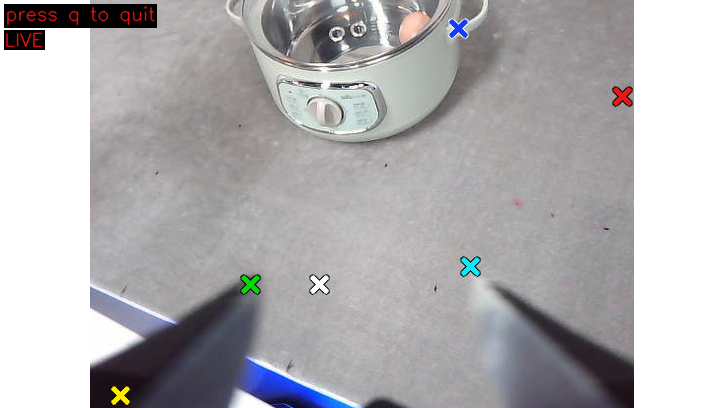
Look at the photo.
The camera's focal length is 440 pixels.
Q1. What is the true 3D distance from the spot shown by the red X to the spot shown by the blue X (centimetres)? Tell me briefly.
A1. approx 22.5 cm

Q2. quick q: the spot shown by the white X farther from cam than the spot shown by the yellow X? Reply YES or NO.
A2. YES

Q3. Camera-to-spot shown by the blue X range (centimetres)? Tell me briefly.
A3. Roughly 45.7 cm.

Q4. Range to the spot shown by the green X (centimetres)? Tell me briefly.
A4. About 49.0 cm from the camera.

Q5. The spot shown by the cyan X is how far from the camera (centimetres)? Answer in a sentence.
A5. It's about 45.4 cm away.

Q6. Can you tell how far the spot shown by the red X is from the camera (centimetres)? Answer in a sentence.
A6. That's 52.0 cm.

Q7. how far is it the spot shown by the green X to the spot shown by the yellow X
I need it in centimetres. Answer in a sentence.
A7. I'd say 43.7 cm.

